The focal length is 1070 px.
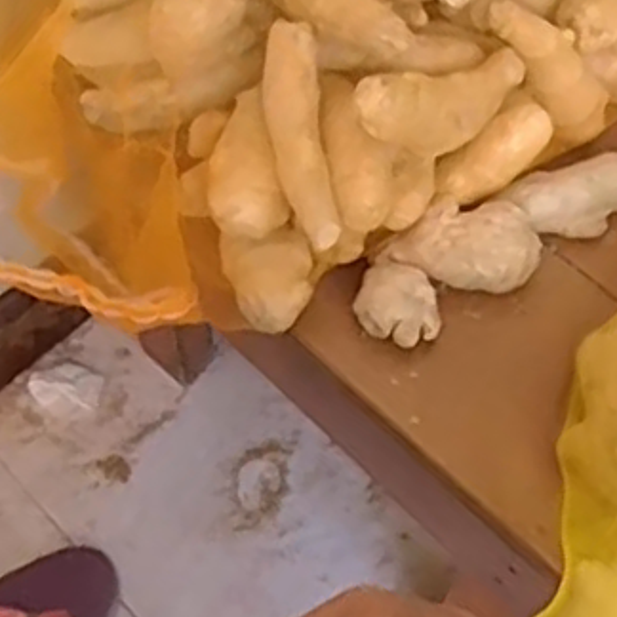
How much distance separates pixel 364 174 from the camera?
0.441 meters

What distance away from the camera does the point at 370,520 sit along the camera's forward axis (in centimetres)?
85.6

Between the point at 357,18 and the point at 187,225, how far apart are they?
0.118 metres

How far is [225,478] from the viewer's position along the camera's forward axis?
2.850 feet

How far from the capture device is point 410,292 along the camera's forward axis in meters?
0.467

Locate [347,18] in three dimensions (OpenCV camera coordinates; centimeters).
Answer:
(1.6, -12.2, 44.1)

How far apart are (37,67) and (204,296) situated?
129 mm

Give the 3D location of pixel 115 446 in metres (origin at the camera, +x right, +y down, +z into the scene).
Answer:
(-0.156, 0.110, 0.886)

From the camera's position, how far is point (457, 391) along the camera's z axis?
471mm

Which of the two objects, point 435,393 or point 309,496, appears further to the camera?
point 309,496

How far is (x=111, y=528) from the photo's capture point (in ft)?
2.776

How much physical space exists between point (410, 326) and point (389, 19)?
5.17 inches

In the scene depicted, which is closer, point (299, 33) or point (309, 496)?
point (299, 33)

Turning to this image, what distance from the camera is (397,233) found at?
476 millimetres

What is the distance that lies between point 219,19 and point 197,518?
490mm

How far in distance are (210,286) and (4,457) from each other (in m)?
0.470

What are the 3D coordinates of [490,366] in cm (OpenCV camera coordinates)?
(8.0, 2.5, 47.6)

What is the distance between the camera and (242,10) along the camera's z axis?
46.3 cm

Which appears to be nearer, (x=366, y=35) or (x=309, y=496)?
(x=366, y=35)

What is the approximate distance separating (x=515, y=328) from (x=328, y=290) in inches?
3.39

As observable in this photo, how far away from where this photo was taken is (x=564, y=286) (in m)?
0.494
